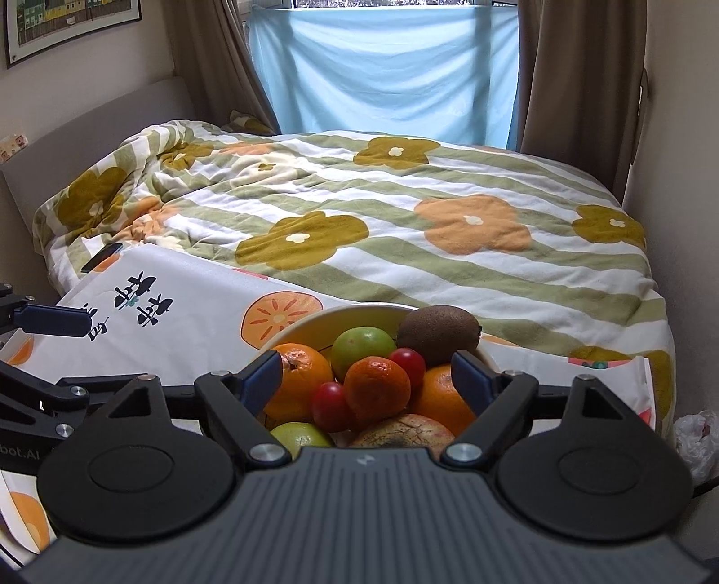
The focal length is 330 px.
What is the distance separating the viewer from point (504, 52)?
1.076 metres

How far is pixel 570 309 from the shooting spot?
527mm

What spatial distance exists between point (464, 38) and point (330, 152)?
0.776m

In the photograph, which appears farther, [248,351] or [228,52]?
[228,52]

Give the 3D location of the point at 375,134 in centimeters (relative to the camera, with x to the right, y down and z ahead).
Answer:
(4.9, -55.4, 122.7)

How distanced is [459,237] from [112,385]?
2.320 ft

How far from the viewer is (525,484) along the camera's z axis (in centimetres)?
4.4

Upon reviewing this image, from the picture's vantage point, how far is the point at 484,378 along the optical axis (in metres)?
0.103

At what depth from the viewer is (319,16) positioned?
1.206m

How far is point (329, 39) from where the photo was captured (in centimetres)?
127.5

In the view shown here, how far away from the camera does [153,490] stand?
3.9 centimetres

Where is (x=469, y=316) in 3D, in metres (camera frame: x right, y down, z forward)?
(0.078, 0.029, 0.237)

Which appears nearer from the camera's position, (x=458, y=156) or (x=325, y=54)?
(x=458, y=156)

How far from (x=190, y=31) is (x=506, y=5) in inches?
60.77

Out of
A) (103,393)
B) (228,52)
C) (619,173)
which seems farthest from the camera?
(228,52)

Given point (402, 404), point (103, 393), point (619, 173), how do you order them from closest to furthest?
point (103, 393), point (402, 404), point (619, 173)

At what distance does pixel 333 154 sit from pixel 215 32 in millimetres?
1040

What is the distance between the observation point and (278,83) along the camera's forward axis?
1492mm

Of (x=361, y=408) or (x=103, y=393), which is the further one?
(x=361, y=408)

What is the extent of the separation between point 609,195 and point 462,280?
747 mm

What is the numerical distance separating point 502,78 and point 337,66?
75.8 centimetres

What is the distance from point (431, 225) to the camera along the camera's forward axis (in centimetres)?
75.5

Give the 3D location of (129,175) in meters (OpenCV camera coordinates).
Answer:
(-0.818, -0.353, 0.921)
